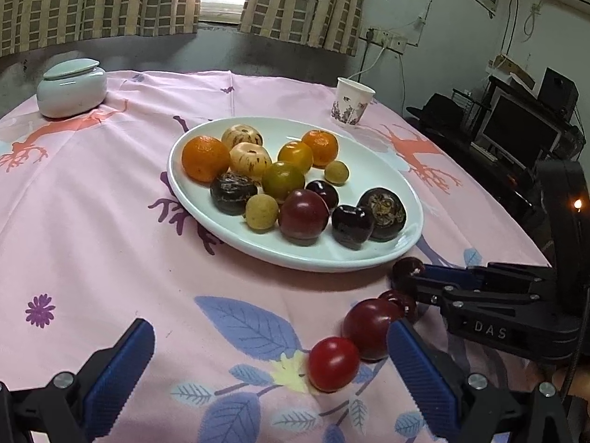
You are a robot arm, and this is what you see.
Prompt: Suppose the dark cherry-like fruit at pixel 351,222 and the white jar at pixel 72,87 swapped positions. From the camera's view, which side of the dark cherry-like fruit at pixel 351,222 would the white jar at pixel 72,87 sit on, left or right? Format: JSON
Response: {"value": "right"}

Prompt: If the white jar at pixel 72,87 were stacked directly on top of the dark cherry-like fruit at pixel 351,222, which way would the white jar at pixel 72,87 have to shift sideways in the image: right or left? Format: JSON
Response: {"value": "right"}

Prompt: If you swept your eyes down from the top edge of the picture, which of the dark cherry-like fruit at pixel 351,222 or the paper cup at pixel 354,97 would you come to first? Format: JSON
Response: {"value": "the paper cup"}

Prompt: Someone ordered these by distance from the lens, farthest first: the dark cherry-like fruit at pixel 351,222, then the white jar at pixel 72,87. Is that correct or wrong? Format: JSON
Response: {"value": "wrong"}

